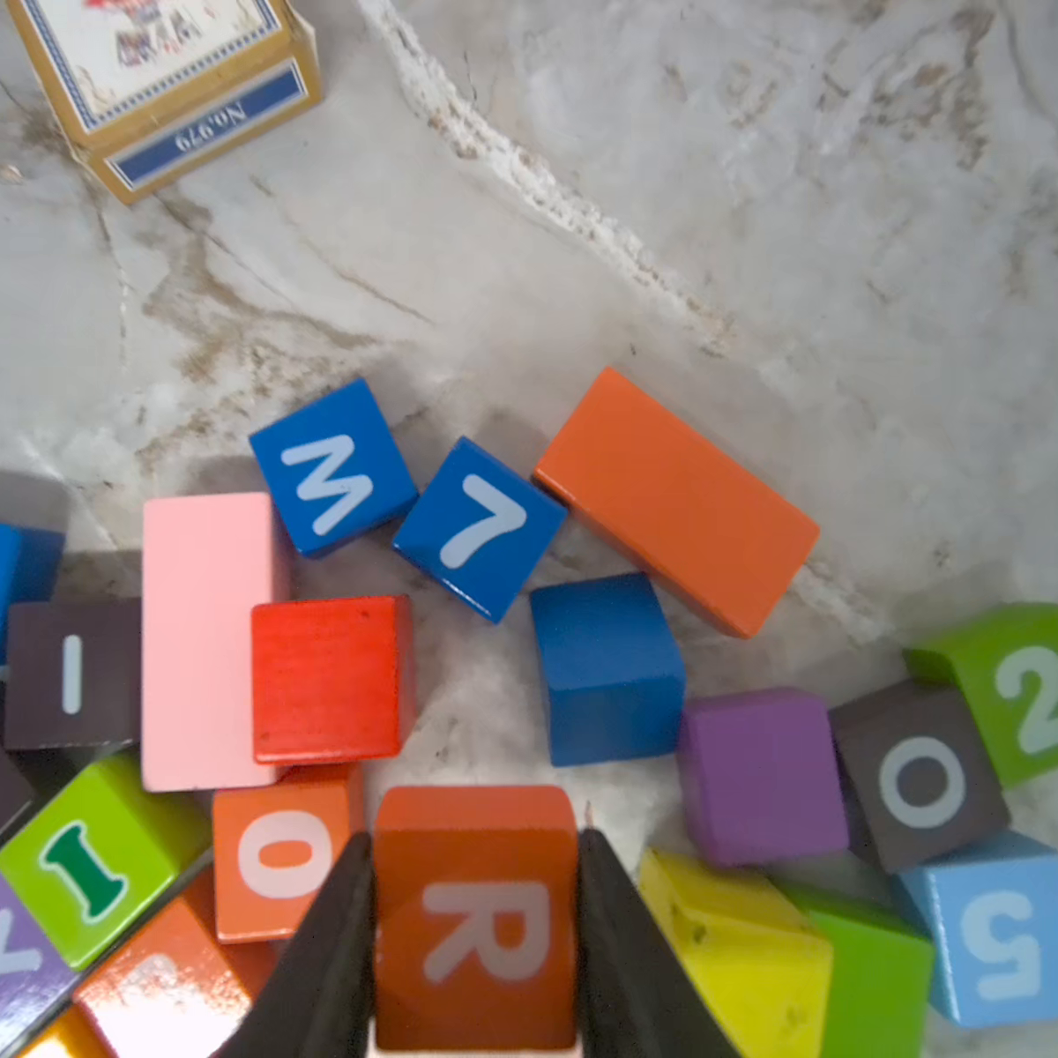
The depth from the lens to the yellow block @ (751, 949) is 11.0 centimeters.
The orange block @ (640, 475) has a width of 3.1 centimeters.
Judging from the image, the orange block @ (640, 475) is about 5.9 centimeters long.
